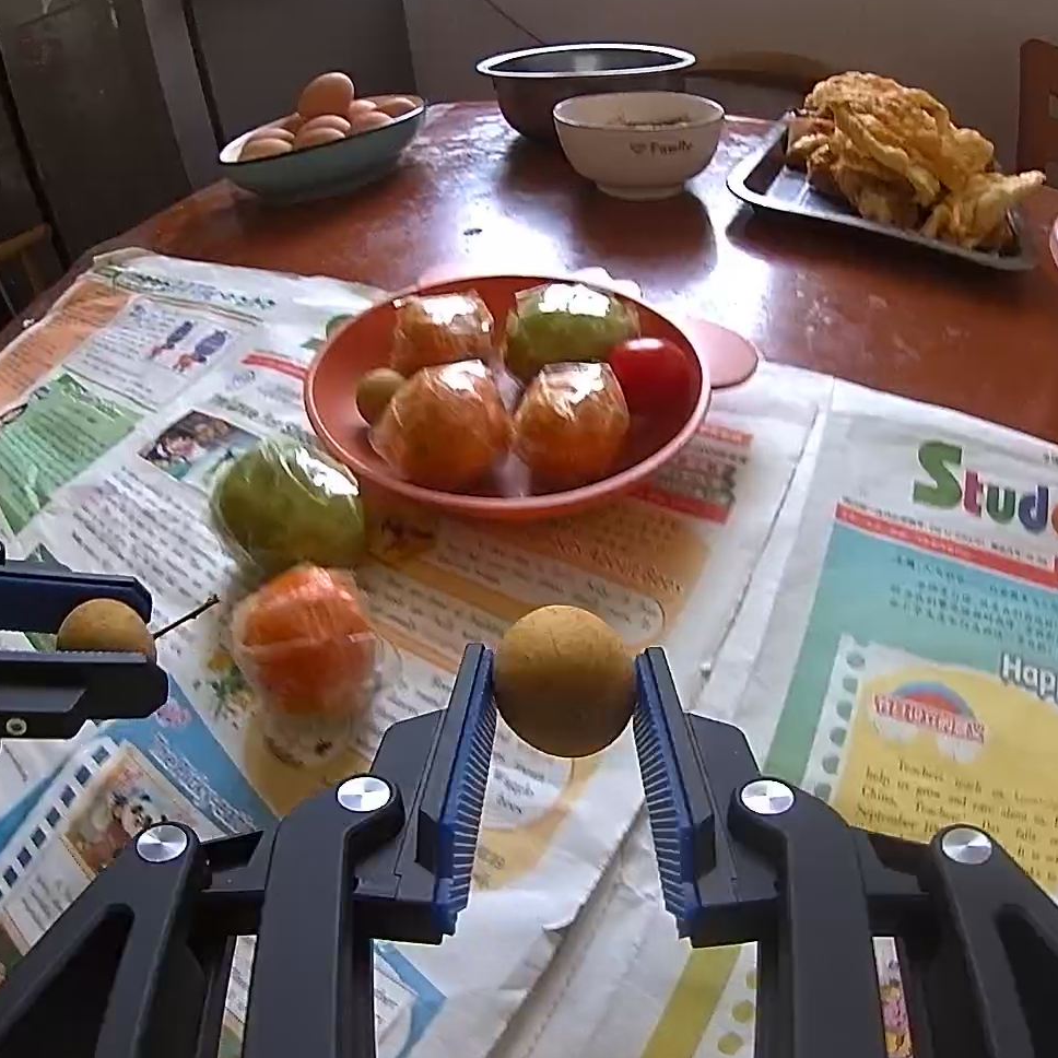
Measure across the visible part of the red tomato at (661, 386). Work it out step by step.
Real size: about 2.9 cm
Opposite edges: (638, 339), (674, 413)
Size in the image = sqrt((674 - 638)^2 + (413 - 339)^2) = 82 px
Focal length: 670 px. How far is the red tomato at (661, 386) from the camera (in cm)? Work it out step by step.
Depth = focal length * real size / size in the image = 670 * 2.9 / 82 = 23.7 cm
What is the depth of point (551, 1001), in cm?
12.1
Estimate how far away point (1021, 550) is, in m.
0.193
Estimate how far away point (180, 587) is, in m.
0.210
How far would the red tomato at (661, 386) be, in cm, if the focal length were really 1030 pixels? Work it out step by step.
Depth = focal length * real size / size in the image = 1030 * 2.9 / 82 = 36.4 cm
